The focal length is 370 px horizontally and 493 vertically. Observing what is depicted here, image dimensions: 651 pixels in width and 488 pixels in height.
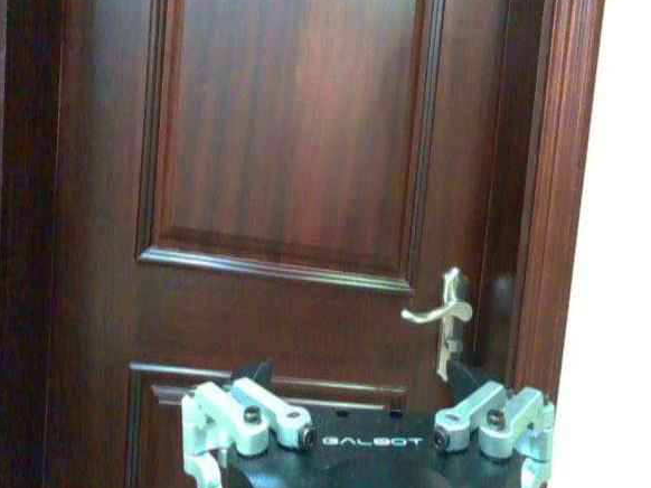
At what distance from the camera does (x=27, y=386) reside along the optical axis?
1.691 ft

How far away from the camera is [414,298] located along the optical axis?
60.3cm

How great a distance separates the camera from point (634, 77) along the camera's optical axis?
0.527 meters

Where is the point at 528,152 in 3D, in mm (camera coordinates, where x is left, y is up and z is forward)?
(-300, 101, 526)

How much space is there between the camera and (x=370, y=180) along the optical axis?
594 millimetres

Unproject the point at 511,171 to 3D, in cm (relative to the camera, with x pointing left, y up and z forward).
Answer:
(-29.1, 8.5, 55.7)

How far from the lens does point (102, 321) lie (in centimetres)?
55.7

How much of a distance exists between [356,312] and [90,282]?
0.401m

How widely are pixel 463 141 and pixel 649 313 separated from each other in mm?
351

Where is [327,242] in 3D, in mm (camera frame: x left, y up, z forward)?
(-4, 2, 589)

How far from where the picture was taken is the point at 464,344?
60.6 cm

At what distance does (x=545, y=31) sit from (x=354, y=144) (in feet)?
0.997

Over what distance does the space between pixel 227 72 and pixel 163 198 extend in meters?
0.173

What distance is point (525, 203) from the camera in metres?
0.527

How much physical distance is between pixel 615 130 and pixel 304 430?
0.623m

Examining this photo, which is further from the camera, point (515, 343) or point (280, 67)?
point (280, 67)

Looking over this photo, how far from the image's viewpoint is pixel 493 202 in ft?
1.942

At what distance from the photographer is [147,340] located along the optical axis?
1.849 feet

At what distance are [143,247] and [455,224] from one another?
49.4cm

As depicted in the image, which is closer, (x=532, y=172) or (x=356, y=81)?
(x=532, y=172)
